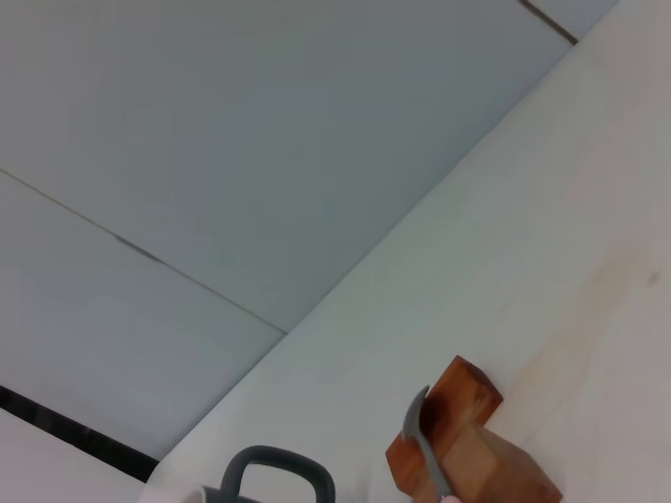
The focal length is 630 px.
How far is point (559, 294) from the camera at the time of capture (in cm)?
28.7

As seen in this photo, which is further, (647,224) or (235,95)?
(235,95)

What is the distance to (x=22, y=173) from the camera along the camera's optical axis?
0.61 m

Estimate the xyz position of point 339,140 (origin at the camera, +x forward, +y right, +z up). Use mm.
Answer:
(521, -3, 92)

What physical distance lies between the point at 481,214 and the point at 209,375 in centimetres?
46.5

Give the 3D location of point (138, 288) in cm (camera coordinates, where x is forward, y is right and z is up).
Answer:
(68.3, -21.8, -3.8)

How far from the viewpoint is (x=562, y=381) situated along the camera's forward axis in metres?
0.25

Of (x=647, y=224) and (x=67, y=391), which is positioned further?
(x=67, y=391)

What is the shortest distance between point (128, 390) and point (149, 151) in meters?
0.39

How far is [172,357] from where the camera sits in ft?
2.48

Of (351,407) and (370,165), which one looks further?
(370,165)

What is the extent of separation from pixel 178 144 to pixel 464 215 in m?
0.26

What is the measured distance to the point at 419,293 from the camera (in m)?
0.43

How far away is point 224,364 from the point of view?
0.74m

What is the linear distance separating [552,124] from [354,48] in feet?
0.52

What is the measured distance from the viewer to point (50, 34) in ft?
1.67

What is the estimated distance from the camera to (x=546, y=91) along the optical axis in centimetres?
43.8
